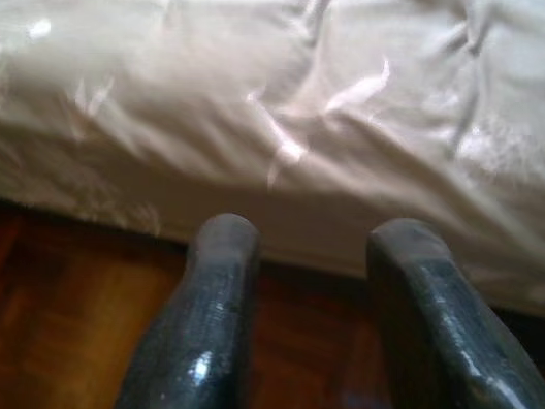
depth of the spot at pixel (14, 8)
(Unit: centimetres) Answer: 40.6
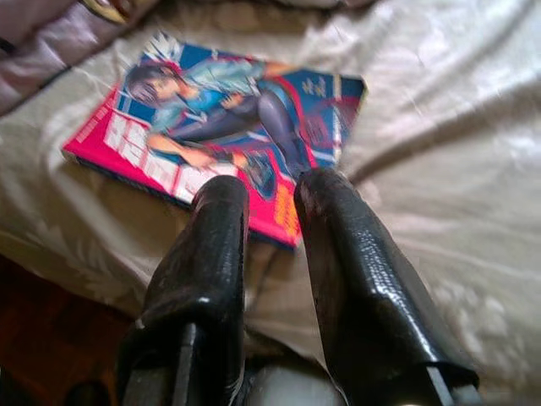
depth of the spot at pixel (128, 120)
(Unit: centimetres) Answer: 27.9
